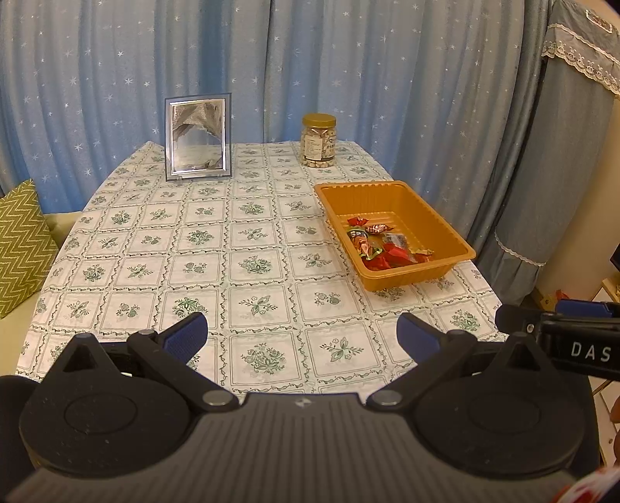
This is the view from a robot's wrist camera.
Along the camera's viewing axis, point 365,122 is 1.05 m out.
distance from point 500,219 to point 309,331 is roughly 1.35 m
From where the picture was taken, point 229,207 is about 0.60 m away.
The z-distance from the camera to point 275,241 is 0.52 m.
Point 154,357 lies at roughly 0.07 m from the camera.
